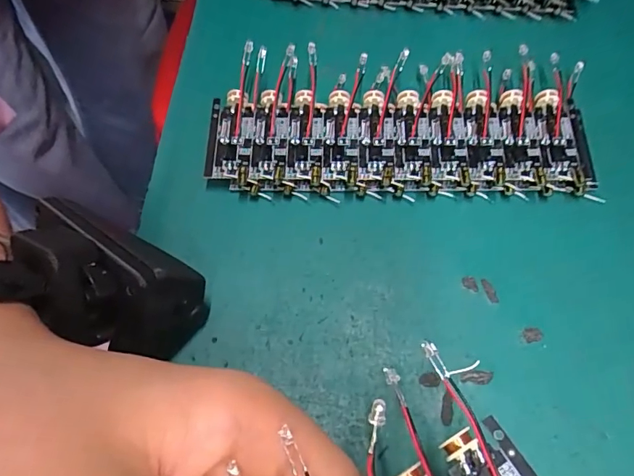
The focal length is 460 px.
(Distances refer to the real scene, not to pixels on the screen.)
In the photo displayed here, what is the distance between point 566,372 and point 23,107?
1.902 ft

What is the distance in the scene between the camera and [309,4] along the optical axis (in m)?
0.26

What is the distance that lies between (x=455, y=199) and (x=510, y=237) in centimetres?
2.8

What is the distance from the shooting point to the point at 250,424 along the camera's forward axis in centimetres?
11.5

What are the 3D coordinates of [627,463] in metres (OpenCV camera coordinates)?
(0.106, 0.077, 0.158)

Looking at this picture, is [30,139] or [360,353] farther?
[30,139]

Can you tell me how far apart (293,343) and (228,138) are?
0.313 ft

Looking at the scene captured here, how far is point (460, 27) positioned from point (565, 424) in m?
0.20

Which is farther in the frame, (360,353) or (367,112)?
(367,112)

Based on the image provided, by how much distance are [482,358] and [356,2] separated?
201 millimetres

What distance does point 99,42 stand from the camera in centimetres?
62.6

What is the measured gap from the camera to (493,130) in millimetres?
206

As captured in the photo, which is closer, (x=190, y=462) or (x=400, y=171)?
(x=190, y=462)

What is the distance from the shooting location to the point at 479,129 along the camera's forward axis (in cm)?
20.6

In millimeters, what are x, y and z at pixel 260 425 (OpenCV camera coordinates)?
(-14, 47, 116)

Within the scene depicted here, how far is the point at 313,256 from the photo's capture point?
0.638 ft

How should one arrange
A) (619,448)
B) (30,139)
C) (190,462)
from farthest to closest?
(30,139)
(619,448)
(190,462)

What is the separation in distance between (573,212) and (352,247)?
9.7 cm

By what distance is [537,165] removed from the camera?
0.20 meters

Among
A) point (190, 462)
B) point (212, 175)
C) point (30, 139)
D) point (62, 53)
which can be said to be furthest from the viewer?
point (62, 53)

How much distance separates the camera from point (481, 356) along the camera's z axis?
0.568 feet

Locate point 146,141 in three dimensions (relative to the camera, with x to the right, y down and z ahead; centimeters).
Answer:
(-28.9, -16.4, 78.2)

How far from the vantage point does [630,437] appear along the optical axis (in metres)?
0.16
